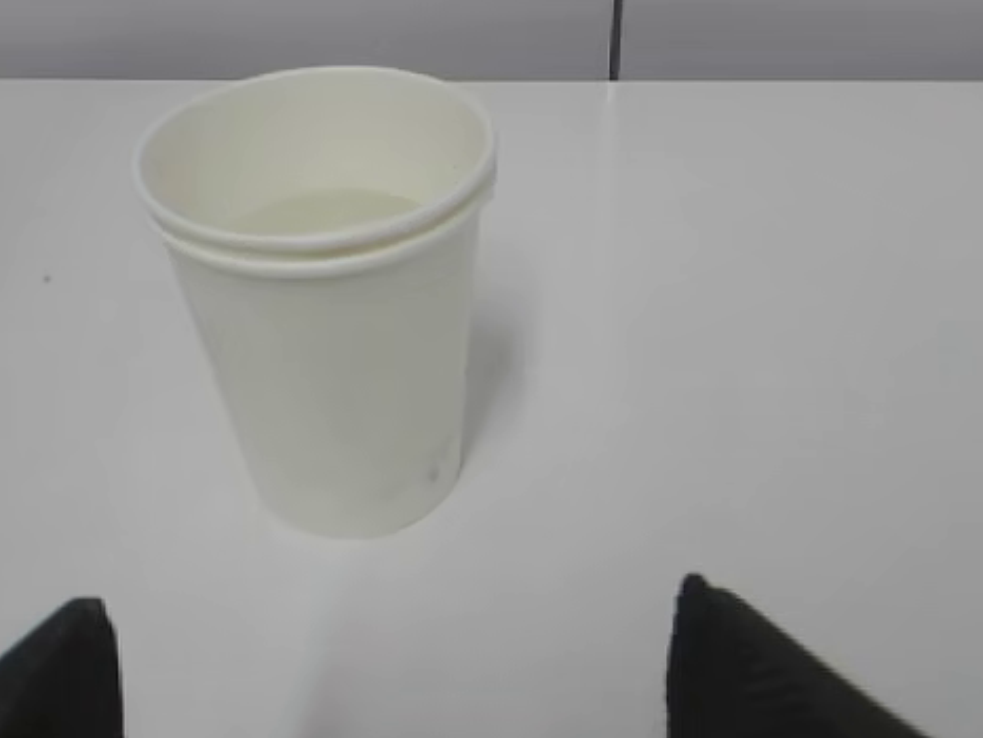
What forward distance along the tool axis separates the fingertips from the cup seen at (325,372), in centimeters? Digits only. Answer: 9.2
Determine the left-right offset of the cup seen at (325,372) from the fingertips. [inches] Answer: left 0.5
